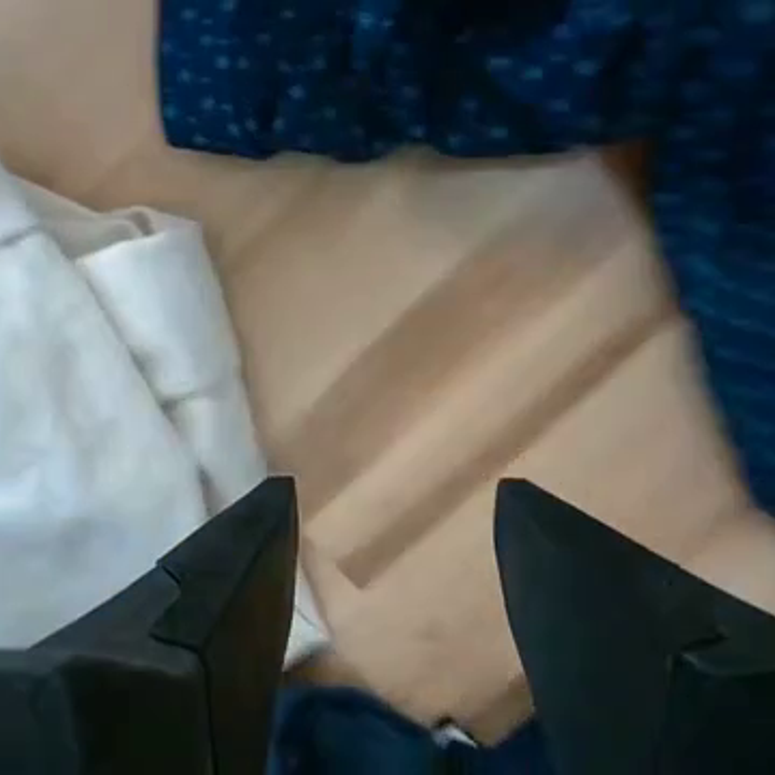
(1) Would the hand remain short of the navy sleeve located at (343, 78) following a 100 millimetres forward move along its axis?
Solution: yes
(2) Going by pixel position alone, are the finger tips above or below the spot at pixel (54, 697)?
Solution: above
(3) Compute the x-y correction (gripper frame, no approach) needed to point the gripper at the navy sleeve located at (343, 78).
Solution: 10 millimetres left, then 79 millimetres up
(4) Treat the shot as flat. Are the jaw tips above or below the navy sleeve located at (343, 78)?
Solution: below
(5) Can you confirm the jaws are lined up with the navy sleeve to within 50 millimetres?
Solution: no
